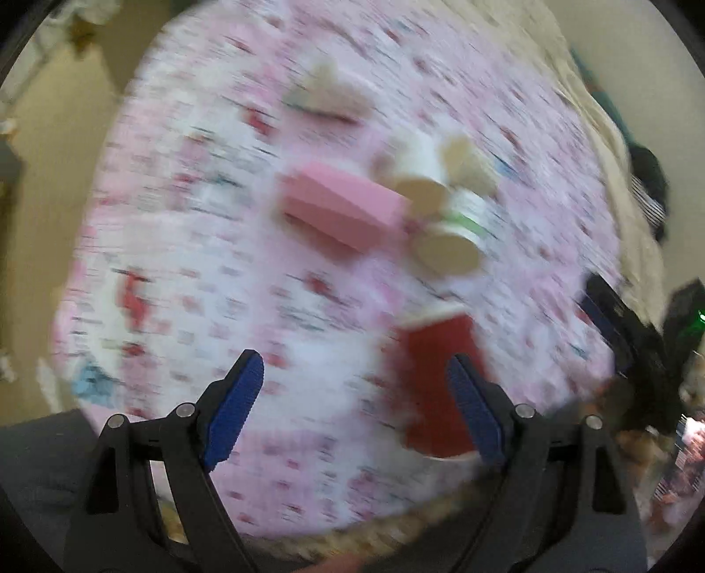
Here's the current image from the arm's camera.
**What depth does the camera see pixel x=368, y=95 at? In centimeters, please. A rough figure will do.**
24 cm

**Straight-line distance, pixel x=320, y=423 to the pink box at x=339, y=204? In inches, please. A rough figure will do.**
7 in

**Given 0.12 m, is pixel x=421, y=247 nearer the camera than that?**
no

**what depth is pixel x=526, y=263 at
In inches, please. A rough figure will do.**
14 in

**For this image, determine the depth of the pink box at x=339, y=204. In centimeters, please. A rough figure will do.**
21 cm

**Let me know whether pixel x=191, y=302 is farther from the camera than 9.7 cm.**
yes

